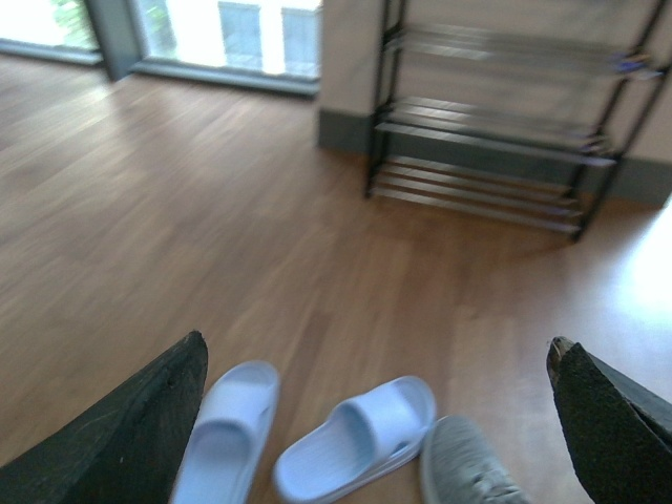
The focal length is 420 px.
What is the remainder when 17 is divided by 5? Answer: The remainder is 2
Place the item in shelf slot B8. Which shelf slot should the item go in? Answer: Slot B8
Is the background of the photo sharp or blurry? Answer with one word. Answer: Blurry
Is it the spot at pixel column 562, row 253 or the grey sneaker seen at column 467, row 474 that's farther from the camera? Answer: The spot at pixel column 562, row 253 sits farther back.
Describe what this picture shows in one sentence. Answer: A pair of pale slippers and a grey shoe lie on a brown wooden floor between two dark gripper fingers, with an empty metal rack and a window in the background.
